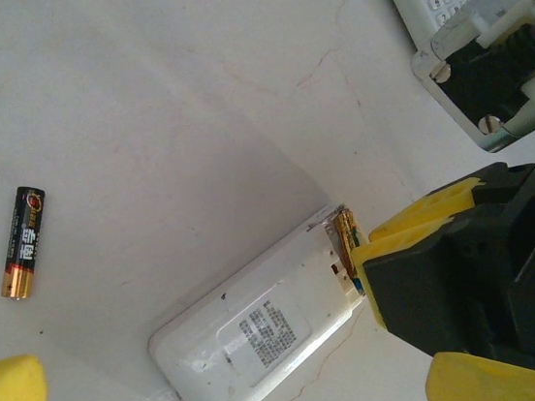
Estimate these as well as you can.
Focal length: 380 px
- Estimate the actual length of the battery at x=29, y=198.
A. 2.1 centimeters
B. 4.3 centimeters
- B. 4.3 centimeters
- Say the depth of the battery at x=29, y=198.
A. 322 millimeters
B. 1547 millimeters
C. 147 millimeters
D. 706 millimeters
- C. 147 millimeters
